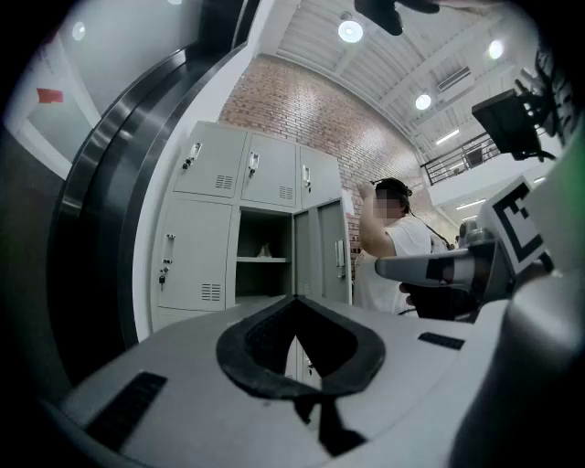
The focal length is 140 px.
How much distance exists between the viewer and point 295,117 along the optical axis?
138.1 cm

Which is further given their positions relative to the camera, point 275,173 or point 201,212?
point 275,173

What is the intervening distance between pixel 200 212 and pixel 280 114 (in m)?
1.52

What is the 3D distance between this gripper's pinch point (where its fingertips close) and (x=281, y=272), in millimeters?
599

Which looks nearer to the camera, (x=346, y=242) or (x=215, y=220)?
(x=346, y=242)

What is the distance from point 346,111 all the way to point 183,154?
9.409 ft

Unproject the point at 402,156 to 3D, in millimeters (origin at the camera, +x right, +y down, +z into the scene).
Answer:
(2757, -1908, 2683)

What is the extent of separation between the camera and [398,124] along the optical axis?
3253 millimetres

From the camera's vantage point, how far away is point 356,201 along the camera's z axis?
57.97 inches

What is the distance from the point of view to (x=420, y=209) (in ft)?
7.76

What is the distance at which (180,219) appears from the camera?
0.44 meters

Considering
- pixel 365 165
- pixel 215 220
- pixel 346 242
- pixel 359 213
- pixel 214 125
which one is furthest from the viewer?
pixel 365 165

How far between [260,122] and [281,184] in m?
1.05

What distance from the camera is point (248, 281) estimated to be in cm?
76.6

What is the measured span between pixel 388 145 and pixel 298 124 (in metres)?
2.36

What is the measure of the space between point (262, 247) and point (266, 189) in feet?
1.05

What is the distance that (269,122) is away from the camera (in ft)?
3.93

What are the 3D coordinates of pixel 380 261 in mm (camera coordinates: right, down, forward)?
(100, 34, 141)

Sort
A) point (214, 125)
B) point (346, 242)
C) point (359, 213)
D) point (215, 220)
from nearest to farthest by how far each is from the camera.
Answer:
point (346, 242), point (215, 220), point (214, 125), point (359, 213)

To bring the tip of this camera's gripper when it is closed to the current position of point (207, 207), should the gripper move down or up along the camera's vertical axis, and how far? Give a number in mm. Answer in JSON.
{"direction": "up", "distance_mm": 153}

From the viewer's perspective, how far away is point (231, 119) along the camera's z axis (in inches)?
40.37

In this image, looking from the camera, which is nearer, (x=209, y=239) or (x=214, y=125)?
(x=209, y=239)

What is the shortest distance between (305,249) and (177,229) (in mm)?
507

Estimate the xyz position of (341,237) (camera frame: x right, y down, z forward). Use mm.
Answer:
(164, 17, 455)

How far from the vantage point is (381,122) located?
272.6cm

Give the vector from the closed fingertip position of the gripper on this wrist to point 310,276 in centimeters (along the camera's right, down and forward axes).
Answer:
(5.8, 12.0, 41.2)

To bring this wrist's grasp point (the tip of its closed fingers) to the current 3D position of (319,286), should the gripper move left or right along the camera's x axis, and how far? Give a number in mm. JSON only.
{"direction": "right", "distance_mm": 87}
